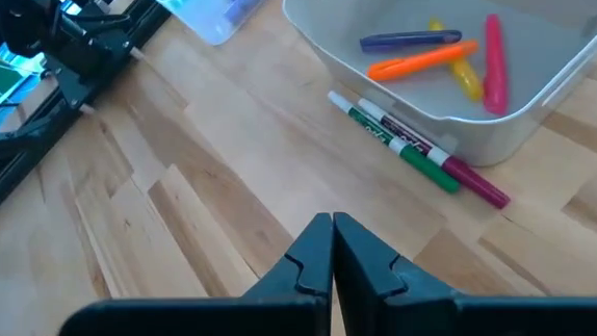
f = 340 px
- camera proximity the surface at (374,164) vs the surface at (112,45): The surface at (374,164).
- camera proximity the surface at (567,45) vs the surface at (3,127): The surface at (567,45).
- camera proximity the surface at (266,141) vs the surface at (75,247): The surface at (266,141).
